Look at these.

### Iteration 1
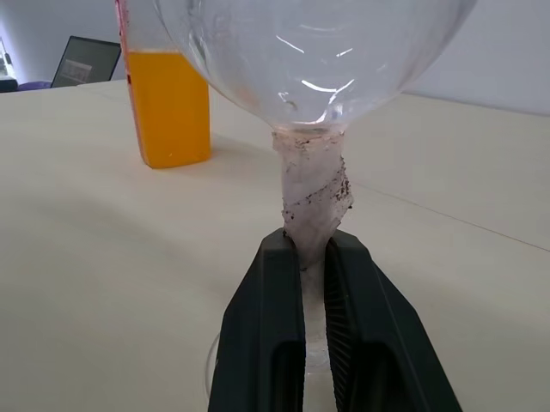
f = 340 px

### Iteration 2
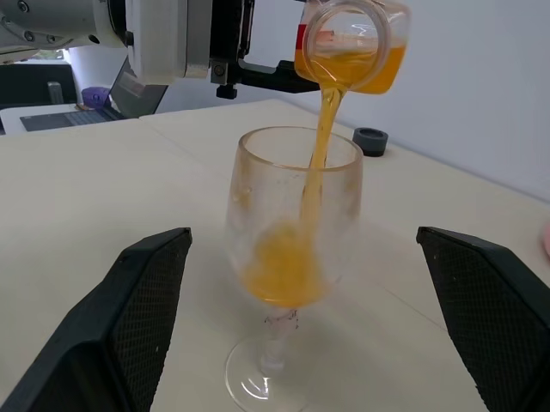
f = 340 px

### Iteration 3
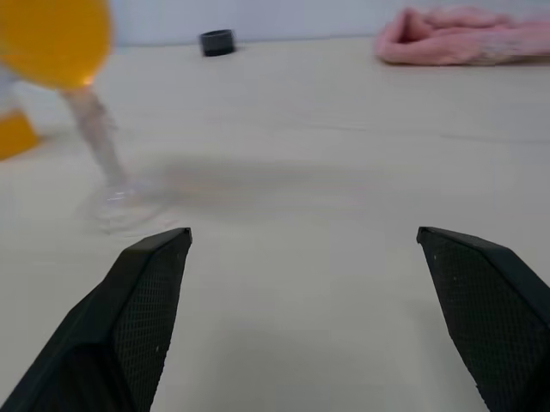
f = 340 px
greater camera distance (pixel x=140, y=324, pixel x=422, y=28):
Pixel x=422, y=28.
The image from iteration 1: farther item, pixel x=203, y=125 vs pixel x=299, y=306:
Pixel x=203, y=125.
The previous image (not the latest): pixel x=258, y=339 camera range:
26.8 cm.
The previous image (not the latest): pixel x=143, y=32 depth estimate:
14.7 cm.
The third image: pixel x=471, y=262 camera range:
7.6 cm.
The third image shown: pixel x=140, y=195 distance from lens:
25.7 cm.
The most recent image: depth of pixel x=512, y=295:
6.5 cm.
